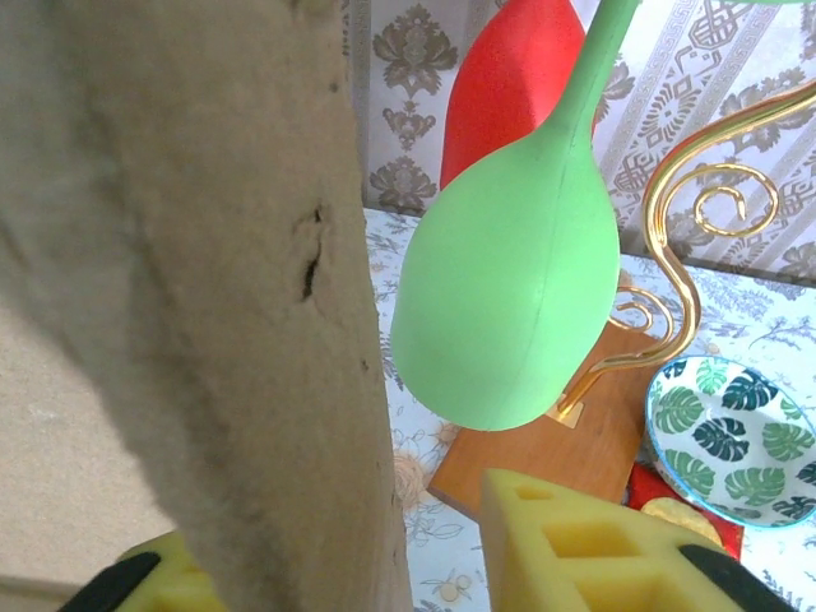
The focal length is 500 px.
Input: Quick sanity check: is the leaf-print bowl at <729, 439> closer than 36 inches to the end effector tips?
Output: Yes.
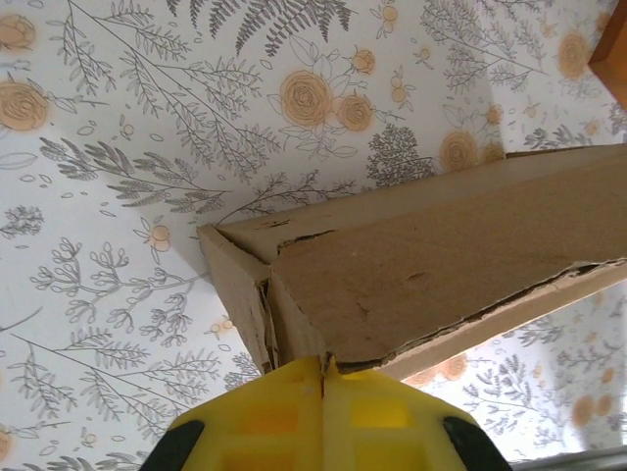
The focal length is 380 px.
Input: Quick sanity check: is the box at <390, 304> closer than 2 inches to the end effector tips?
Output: Yes.
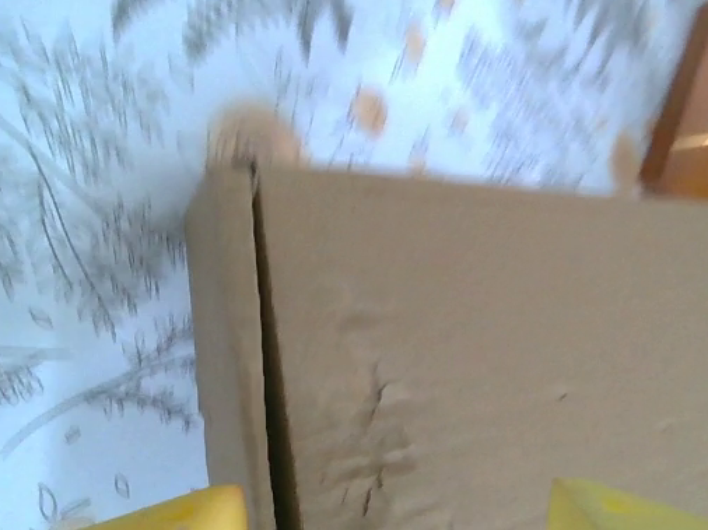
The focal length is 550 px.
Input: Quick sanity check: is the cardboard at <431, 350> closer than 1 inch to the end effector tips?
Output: No.
